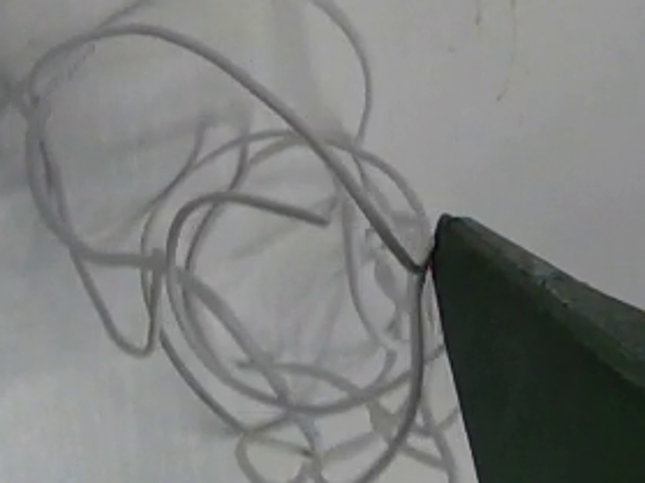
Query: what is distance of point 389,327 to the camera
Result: 0.270 m.
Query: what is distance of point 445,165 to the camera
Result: 0.264 m.
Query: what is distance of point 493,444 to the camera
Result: 0.129 m.
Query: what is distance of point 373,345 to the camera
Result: 0.267 m.
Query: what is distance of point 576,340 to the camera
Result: 0.100 m.
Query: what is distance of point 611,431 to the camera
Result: 0.094 m.
